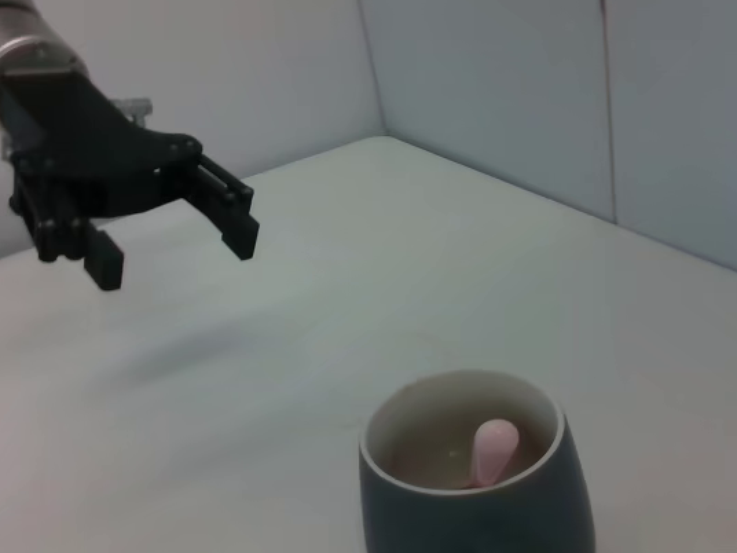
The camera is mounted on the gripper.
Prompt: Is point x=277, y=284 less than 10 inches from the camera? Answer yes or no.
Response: No.

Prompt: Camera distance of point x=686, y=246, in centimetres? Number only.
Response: 57.5

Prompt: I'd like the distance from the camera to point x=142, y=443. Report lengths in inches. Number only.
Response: 19.7

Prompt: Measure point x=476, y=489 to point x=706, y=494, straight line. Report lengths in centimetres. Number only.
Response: 15.4

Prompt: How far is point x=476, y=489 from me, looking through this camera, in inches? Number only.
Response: 11.3

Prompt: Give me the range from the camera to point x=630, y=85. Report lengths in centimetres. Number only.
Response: 56.4

